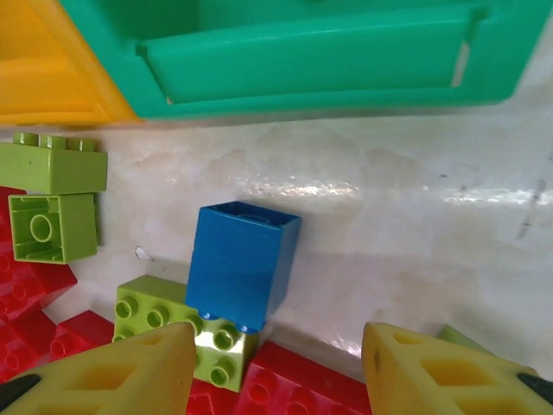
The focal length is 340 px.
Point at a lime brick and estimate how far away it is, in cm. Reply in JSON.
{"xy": [149, 304], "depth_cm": 14.8}
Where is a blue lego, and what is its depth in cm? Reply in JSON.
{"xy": [244, 244], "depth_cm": 11.8}
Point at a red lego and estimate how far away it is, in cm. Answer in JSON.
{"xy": [287, 384], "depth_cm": 13.3}
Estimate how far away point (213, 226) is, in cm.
12.1
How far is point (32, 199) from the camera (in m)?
0.157
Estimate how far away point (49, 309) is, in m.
0.191
